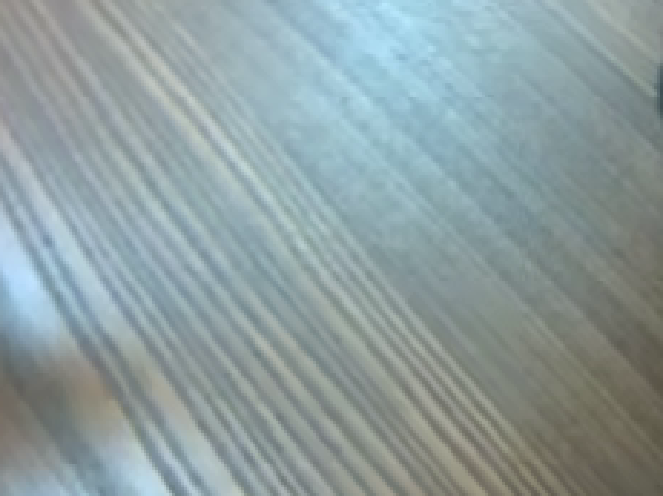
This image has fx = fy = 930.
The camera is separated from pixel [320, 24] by 402 millimeters.
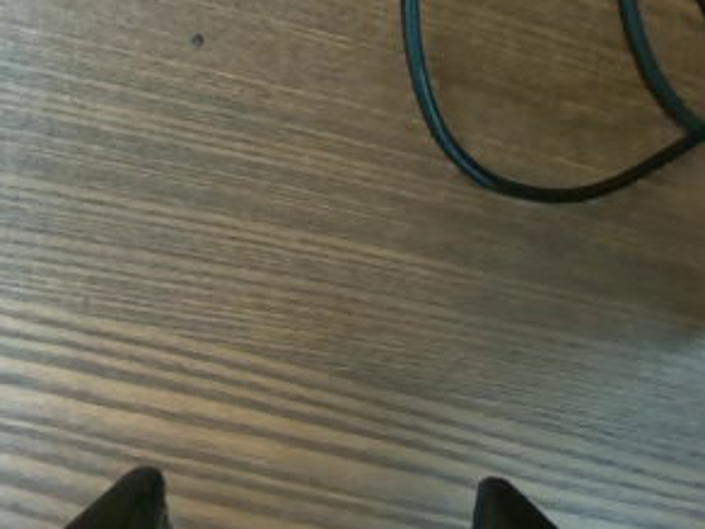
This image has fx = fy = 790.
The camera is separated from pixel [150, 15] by 182 millimeters.
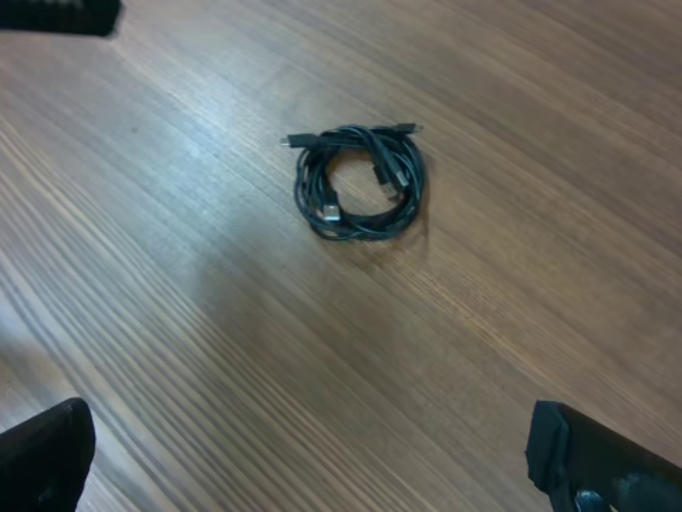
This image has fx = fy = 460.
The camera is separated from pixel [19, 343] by 377 millimeters.
